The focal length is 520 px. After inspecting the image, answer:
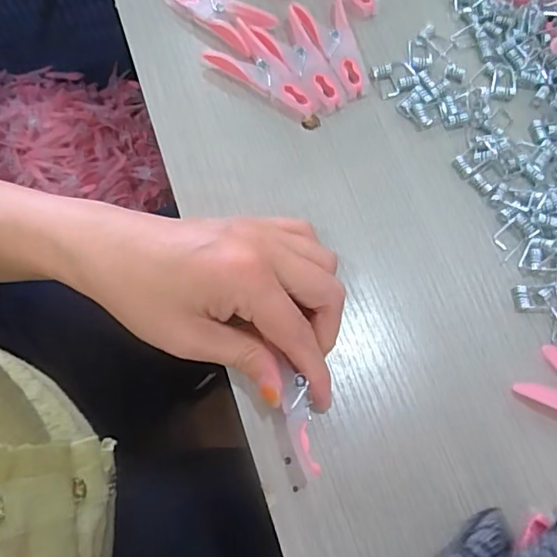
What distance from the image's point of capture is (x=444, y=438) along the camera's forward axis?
10.63 inches

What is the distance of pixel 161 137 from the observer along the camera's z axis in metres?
0.33

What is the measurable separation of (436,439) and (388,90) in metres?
0.21

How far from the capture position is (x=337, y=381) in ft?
0.90

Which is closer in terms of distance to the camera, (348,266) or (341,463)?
(341,463)

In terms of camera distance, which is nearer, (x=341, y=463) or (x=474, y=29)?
(x=341, y=463)

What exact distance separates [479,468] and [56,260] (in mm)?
234

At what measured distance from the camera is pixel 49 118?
99.9 centimetres

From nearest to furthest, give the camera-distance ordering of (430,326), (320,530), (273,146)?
1. (320,530)
2. (430,326)
3. (273,146)

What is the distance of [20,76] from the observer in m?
1.10

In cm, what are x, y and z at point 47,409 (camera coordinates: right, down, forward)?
(-15.9, 8.9, 36.6)

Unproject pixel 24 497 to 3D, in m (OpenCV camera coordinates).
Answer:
(-0.132, 0.113, 0.278)

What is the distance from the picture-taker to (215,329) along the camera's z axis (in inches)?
9.70

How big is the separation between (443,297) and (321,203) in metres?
0.09

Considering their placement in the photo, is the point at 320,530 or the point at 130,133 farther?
the point at 130,133

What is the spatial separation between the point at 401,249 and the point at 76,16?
102.4cm

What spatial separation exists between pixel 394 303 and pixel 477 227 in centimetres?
7.1

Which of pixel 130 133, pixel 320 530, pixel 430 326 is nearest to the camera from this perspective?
pixel 320 530

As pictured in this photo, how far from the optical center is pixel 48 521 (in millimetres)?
294

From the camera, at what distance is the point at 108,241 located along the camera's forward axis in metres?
0.25

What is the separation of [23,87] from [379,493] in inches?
45.09

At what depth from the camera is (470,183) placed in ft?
1.02

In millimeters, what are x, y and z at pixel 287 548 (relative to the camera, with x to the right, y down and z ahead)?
(5, 127, 251)
